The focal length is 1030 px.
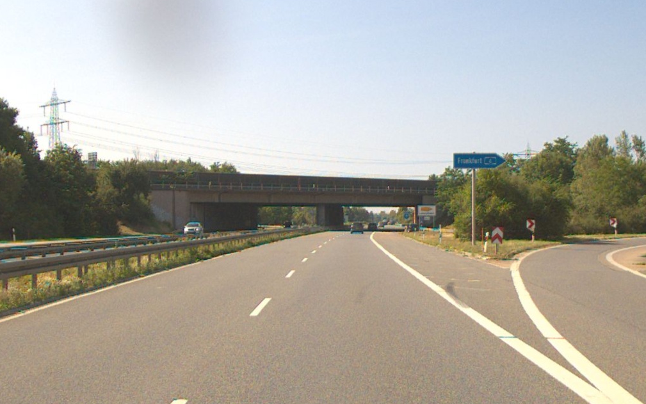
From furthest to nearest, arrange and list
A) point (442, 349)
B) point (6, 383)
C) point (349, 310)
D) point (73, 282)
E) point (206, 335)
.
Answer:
point (73, 282) > point (349, 310) > point (206, 335) > point (442, 349) > point (6, 383)

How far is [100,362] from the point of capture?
11.1 m

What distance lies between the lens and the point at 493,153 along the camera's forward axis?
66.4 meters

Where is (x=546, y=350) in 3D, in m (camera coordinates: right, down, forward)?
(2.73, 1.73, 12.52)

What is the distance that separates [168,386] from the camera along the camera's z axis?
9532 mm

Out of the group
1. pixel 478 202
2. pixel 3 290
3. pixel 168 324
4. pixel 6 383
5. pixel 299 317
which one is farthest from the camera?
pixel 478 202

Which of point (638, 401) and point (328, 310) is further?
point (328, 310)

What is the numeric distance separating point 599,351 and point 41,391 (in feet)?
21.9

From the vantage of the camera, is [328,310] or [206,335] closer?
[206,335]

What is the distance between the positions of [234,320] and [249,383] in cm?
613

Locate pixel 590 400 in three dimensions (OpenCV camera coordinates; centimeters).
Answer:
(235, 166, 899)

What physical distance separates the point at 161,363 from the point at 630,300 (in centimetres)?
1300

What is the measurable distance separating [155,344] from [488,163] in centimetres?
5539

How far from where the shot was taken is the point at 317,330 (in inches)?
575

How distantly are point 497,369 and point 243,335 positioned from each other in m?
4.26

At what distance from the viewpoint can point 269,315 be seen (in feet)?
54.8

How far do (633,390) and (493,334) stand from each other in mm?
4764

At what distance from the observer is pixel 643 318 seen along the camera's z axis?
669 inches

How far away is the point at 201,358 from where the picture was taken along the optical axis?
11.5 metres

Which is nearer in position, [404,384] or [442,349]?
[404,384]

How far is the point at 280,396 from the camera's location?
365 inches

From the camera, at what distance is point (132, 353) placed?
11.9 metres

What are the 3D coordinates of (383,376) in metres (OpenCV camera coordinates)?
(0.61, 1.68, 10.41)
